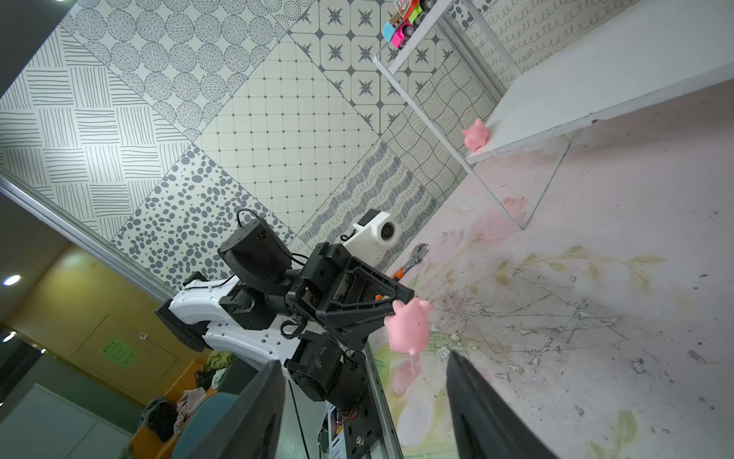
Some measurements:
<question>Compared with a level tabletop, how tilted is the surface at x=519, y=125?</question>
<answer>Approx. 3°.</answer>
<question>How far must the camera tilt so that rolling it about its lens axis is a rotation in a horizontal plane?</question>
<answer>Approx. 74°.</answer>
